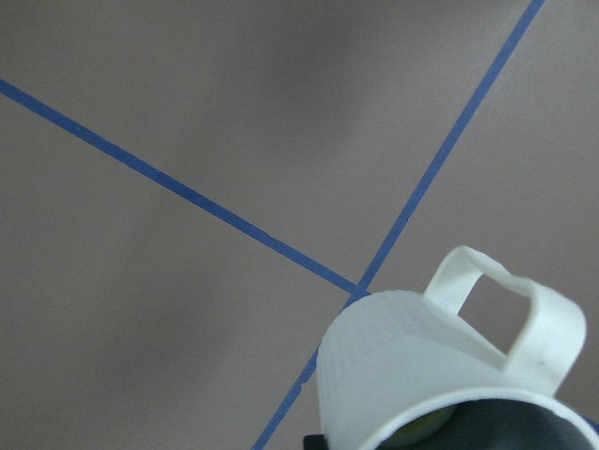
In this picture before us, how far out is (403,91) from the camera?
376mm

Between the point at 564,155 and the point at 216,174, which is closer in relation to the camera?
the point at 216,174

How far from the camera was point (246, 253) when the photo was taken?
385mm

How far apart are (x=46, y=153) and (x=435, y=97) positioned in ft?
1.086

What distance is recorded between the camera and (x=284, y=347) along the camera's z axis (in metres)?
0.402

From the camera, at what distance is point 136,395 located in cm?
39.5

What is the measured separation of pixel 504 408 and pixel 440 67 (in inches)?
11.94

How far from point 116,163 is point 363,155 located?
20.9 cm

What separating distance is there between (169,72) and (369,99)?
16.8 centimetres

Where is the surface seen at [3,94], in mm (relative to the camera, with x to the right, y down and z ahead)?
(-237, -106, 345)

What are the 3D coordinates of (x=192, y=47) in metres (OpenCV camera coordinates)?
(-0.087, -0.146, 0.354)

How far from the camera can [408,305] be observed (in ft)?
0.630

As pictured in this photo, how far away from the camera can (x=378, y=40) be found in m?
0.368

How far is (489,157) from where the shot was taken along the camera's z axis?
0.394m

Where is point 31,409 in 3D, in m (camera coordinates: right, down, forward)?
(-0.240, 0.162, 0.387)

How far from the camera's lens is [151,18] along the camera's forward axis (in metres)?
0.347

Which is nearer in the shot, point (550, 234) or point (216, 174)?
point (216, 174)

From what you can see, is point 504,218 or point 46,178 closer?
point 46,178

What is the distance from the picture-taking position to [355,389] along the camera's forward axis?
15.5 cm

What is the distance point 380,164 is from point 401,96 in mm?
61

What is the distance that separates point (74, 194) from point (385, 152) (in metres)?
0.266
